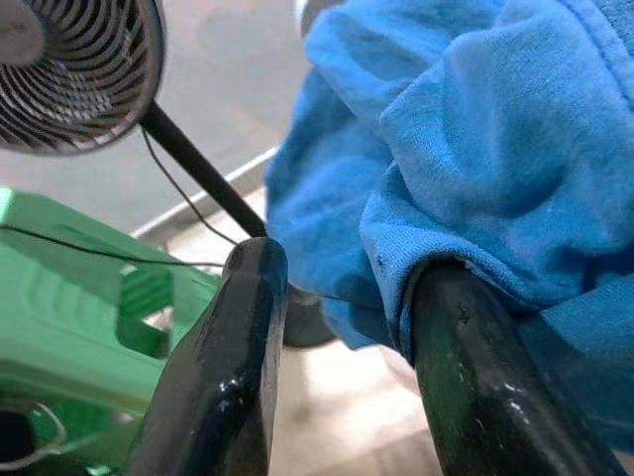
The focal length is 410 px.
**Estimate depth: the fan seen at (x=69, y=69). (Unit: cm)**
Roughly 43.4 cm.

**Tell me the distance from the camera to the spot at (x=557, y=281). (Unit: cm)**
The spot at (x=557, y=281) sits about 8.2 cm away.

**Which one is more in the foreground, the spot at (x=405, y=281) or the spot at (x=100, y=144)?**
The spot at (x=405, y=281) is closer.

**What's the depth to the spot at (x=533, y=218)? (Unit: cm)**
Depth: 8.4 cm.

